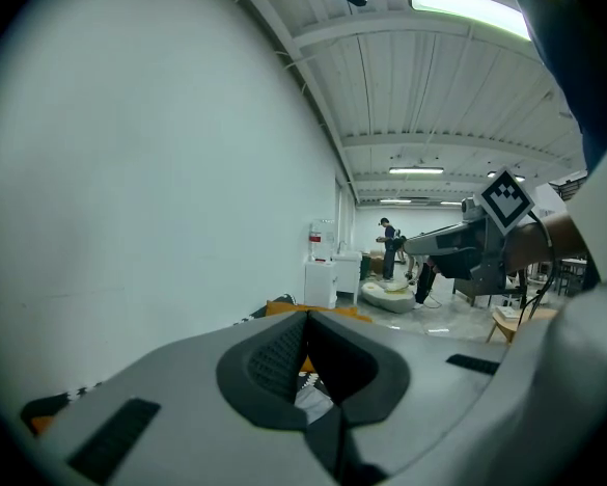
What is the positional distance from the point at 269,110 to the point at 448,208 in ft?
19.236

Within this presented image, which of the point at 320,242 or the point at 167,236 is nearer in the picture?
the point at 167,236

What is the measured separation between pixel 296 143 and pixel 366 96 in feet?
4.687

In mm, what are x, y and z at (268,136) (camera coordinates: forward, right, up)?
(961, -253, 750)

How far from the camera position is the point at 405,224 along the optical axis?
14.658ft

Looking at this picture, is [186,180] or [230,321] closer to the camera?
[186,180]

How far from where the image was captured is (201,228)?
1.946ft

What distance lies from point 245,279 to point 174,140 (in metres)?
0.743

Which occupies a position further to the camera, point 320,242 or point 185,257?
point 320,242

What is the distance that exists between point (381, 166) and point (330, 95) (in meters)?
2.544

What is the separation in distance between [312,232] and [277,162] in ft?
2.931

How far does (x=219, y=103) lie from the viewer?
56.0 cm

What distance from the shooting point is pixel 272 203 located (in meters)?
1.065

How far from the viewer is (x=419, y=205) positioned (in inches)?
168.92

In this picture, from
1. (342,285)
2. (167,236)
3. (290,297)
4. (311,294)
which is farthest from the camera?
(342,285)

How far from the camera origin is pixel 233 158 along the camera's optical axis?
2.351ft

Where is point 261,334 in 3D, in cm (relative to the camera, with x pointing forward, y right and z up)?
(7.5, -2.2, -4.8)

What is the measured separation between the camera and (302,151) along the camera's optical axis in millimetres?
1494

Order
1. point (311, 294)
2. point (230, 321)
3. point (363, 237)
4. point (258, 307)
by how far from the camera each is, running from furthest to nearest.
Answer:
point (363, 237) → point (311, 294) → point (258, 307) → point (230, 321)

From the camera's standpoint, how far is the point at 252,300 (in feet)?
2.973

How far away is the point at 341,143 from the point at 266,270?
278.9 cm

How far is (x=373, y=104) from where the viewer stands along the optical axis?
5.560 feet

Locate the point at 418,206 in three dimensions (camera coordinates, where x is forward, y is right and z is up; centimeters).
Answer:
(430.3, 371.3, 115.0)
